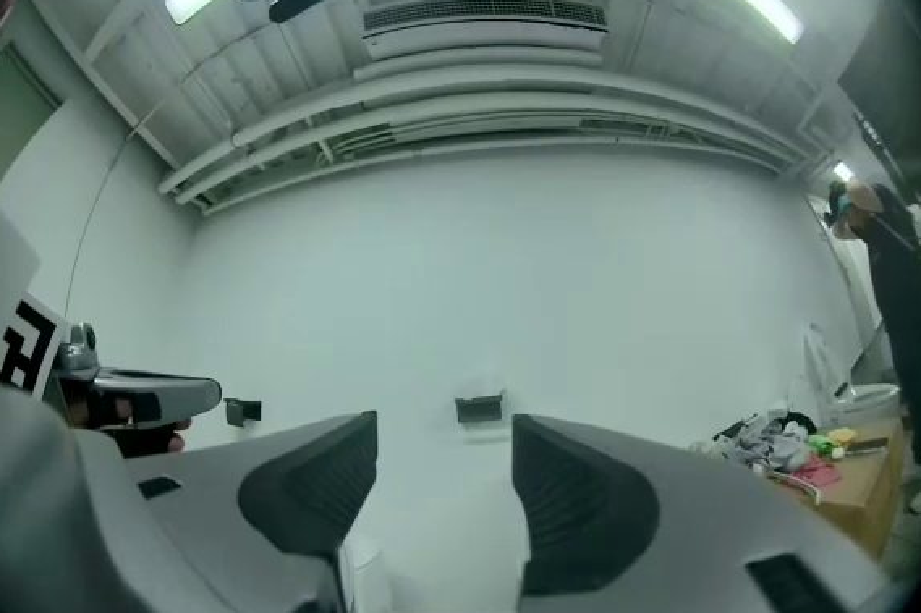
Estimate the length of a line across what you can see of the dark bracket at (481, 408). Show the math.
Real span: about 18.4 cm
Edge pixels: (457, 411), (501, 407)
Apparent span = sqrt((501 - 457)^2 + (411 - 407)^2) = 44 px
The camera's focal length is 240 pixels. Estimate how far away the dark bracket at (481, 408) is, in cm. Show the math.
Distance = focal length * real span / apparent span = 240 * 18.4 / 44 = 100.4 cm
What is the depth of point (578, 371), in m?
0.974
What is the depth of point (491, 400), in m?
0.903
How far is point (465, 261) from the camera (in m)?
1.252
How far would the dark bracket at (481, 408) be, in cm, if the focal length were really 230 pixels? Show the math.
Distance = focal length * real span / apparent span = 230 * 18.4 / 44 = 96.2 cm
